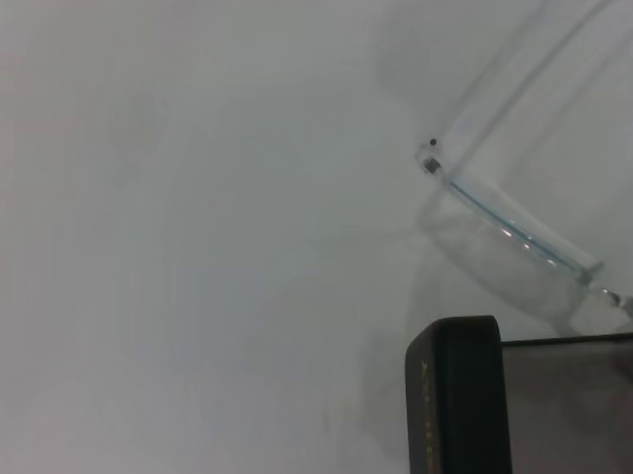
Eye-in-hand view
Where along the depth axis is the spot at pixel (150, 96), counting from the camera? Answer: It's about 14.7 inches away.
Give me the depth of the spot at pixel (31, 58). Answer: The spot at pixel (31, 58) sits about 16.7 inches away.
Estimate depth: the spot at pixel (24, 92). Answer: I'd estimate 16.5 inches.
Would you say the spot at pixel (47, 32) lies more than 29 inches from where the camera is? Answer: No
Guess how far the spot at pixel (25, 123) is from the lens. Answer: Approximately 16.3 inches.
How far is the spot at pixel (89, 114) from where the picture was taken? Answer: Somewhere near 15.4 inches.
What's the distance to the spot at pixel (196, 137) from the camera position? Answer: Somewhere near 13.8 inches.
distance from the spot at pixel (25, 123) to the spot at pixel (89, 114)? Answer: Around 1.9 inches, point to point.
